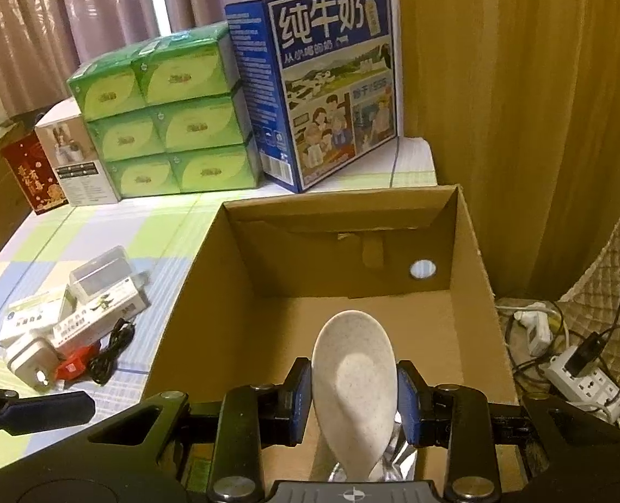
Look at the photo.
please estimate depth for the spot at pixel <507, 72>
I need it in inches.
22.1 in
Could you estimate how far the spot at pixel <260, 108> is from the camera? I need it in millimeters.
537 mm
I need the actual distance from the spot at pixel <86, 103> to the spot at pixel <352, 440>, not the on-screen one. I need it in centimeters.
62.8 cm
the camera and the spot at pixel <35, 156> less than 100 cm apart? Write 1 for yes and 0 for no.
1
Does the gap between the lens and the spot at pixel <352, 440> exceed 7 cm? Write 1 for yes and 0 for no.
1
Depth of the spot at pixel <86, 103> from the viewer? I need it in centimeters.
54.1 cm
